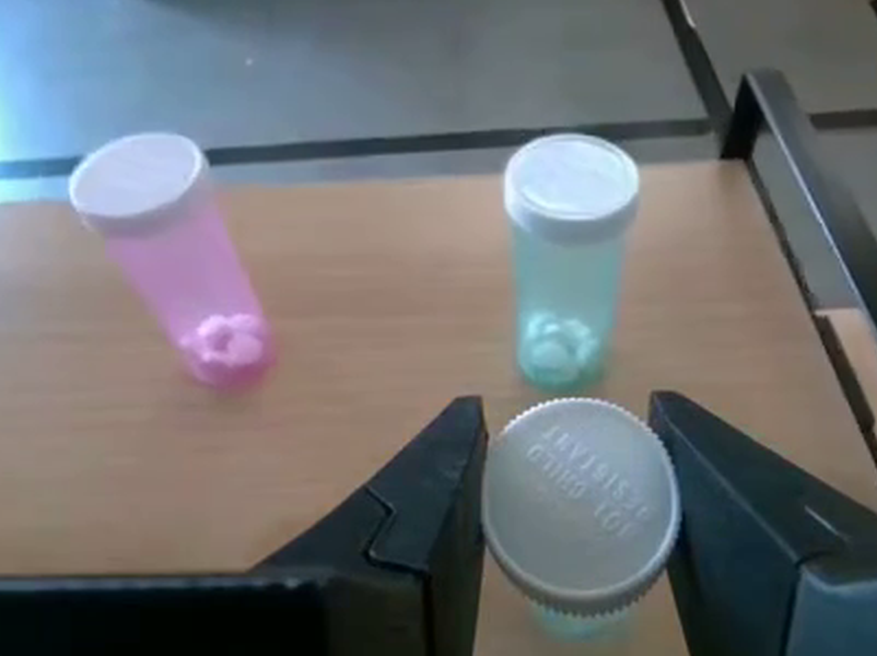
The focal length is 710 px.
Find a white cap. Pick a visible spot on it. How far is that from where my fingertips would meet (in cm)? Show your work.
Where the fingertips would meet: at (573, 423), depth ≈ 10.9 cm
White cap: at (580, 501), depth ≈ 8.8 cm
Ahead = object depth - fingertip depth = 8.8 - 10.9 = -2.1 cm
Right of the fingertips ≈ -0.1 cm
Down from the fingertips ≈ 0.6 cm
Total distance = sqrt(ahead^2 + right^2 + down^2) = sqrt((-2.1)^2 + (-0.1)^2 + 0.6^2) = 2.2 cm
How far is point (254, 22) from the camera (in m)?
2.343
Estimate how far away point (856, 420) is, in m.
0.171
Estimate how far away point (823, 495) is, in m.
0.073
